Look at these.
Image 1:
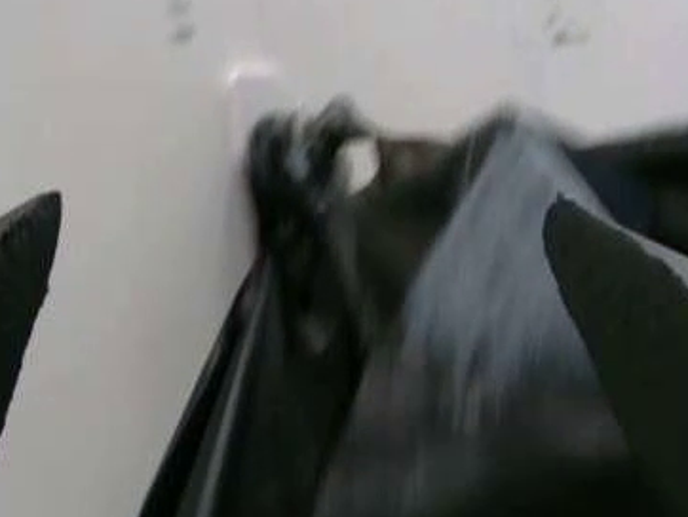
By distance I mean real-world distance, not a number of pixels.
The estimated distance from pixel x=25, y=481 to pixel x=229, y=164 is 0.194m.
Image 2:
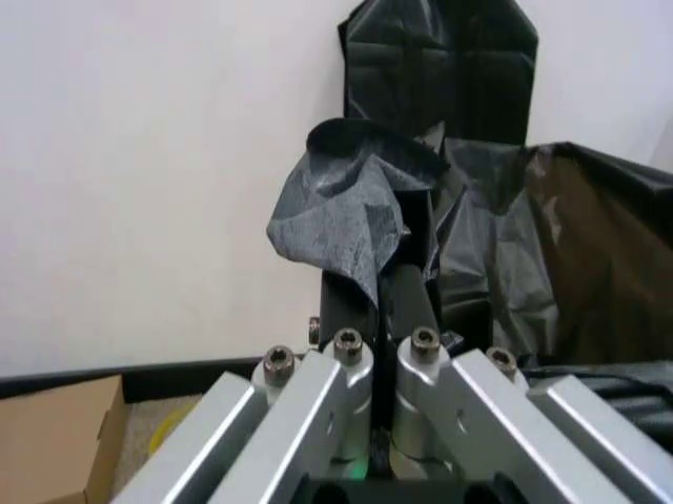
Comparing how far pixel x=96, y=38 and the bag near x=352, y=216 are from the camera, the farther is pixel x=96, y=38.
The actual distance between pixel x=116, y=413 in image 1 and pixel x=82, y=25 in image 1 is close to 0.168m.
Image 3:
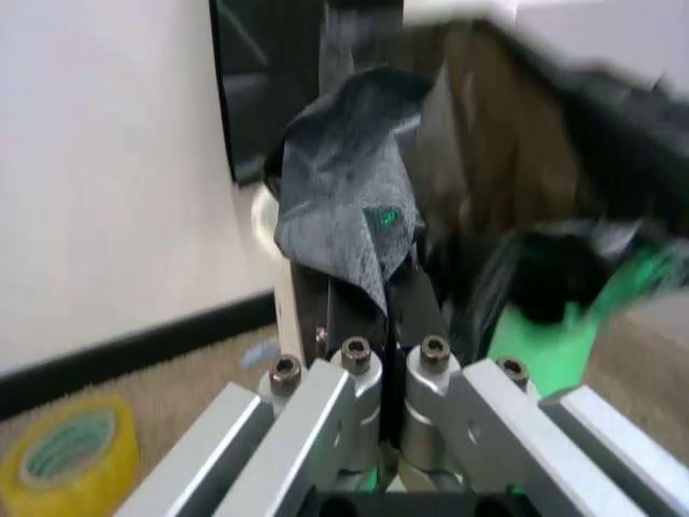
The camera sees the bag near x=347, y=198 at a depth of 0.124m.
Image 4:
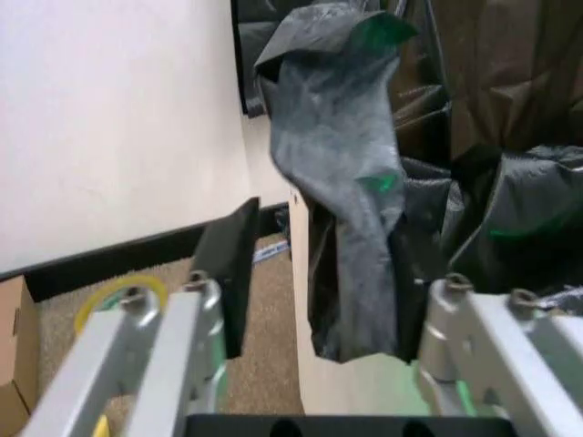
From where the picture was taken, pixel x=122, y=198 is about 0.533m away.
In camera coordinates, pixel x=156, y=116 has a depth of 0.515m.
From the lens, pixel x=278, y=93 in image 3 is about 0.526m away.
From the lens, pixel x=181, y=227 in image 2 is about 0.577m away.
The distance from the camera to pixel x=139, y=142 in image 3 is 0.480m.
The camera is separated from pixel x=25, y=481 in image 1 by 0.292m.
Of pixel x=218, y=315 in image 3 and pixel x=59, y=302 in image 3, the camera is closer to pixel x=59, y=302 in image 3.
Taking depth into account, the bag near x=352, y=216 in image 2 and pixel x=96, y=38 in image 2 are 0.568m apart.
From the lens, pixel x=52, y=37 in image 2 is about 0.490m away.
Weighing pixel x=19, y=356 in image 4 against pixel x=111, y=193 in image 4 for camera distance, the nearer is pixel x=19, y=356 in image 4.
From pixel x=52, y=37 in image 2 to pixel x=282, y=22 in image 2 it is 0.331m.
